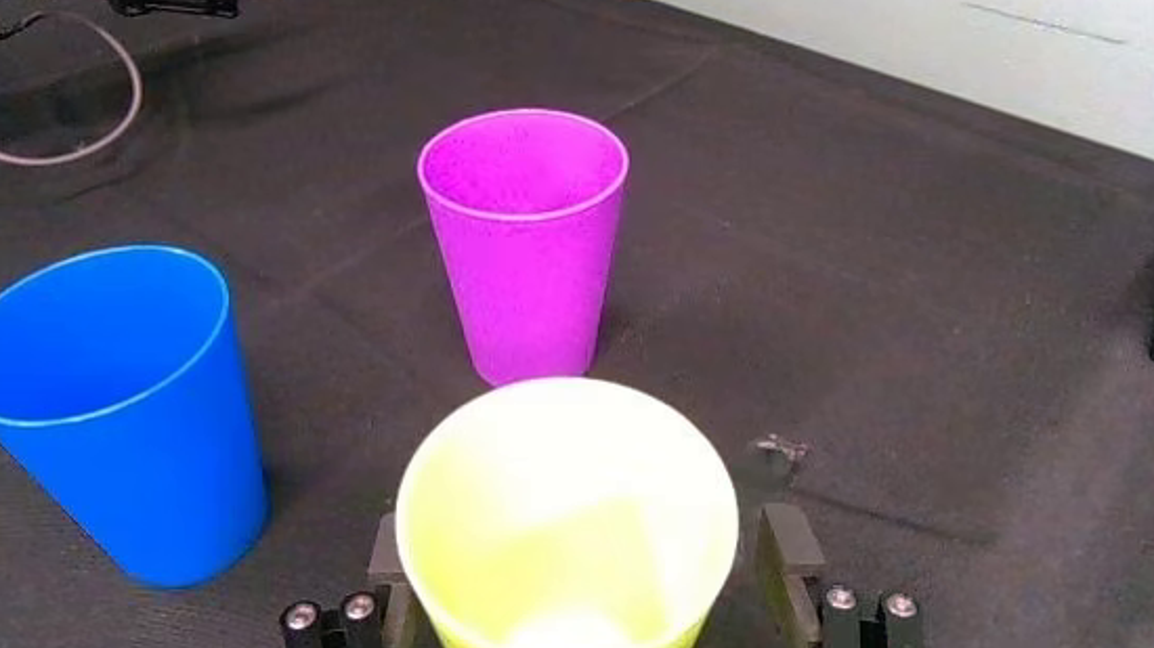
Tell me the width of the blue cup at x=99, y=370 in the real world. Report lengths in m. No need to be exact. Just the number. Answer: 0.06
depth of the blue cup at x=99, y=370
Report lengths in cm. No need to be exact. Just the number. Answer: 23
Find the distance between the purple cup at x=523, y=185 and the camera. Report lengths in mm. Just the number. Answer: 290
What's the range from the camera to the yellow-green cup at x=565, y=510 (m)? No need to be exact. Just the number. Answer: 0.19
